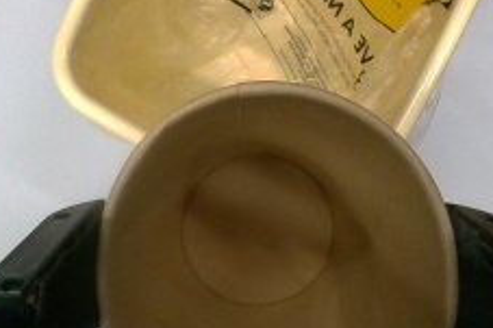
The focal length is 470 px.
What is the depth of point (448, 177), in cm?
35.4
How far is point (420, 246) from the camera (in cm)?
8.6
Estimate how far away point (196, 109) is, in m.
0.08
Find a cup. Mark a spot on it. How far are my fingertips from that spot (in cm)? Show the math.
Where the fingertips would meet: at (260, 237), depth: about 11.2 cm
Cup: at (274, 276), depth: about 16.5 cm
Ahead = object depth - fingertip depth = 16.5 - 11.2 = 5.3 cm
Right of the fingertips: about 0.9 cm
Down from the fingertips: about 1.7 cm
Distance = sqrt(ahead^2 + right^2 + down^2) = sqrt(5.3^2 + 0.9^2 + 1.7^2) = 5.6 cm
